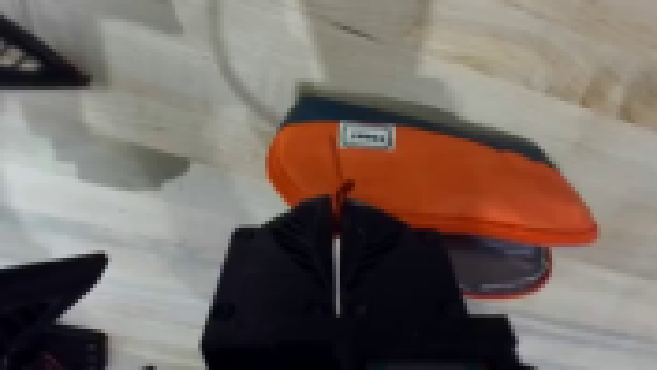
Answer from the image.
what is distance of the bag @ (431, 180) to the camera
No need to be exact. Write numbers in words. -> nine inches
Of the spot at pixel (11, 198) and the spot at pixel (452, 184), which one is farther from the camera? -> the spot at pixel (11, 198)
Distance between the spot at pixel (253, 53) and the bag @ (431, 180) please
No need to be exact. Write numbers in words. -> six inches
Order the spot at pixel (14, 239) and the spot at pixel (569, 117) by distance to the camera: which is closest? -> the spot at pixel (569, 117)
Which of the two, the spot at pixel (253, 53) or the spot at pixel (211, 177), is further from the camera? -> the spot at pixel (211, 177)
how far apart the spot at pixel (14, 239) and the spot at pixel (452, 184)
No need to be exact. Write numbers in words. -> fifteen inches
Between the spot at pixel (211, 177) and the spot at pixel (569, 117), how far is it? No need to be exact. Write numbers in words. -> eleven inches
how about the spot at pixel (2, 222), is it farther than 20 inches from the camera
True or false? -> false
